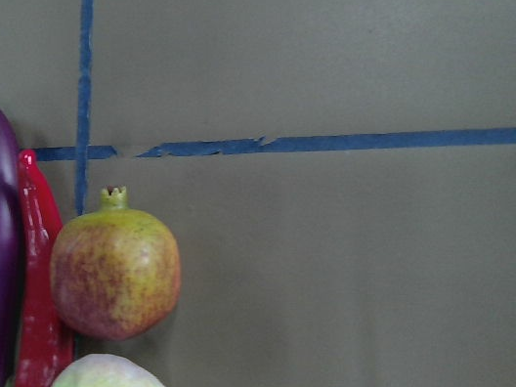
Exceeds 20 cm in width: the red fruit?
No
